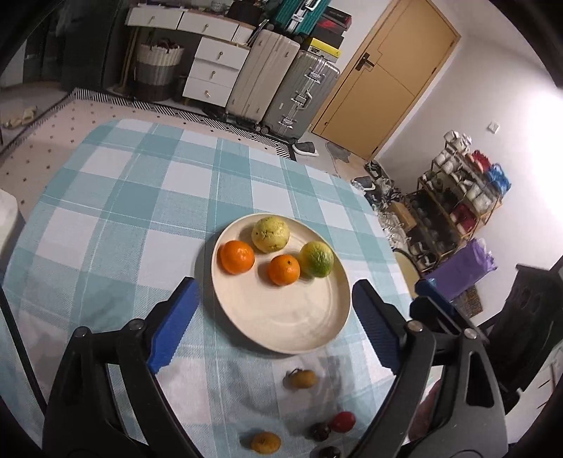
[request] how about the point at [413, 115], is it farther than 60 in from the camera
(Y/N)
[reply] Y.
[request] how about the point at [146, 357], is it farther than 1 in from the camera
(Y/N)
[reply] Y.
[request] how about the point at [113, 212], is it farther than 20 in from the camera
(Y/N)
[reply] N.
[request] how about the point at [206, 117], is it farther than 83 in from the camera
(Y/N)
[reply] N.
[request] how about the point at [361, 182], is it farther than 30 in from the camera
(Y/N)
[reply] Y.
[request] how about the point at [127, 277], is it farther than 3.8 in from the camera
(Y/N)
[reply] Y.
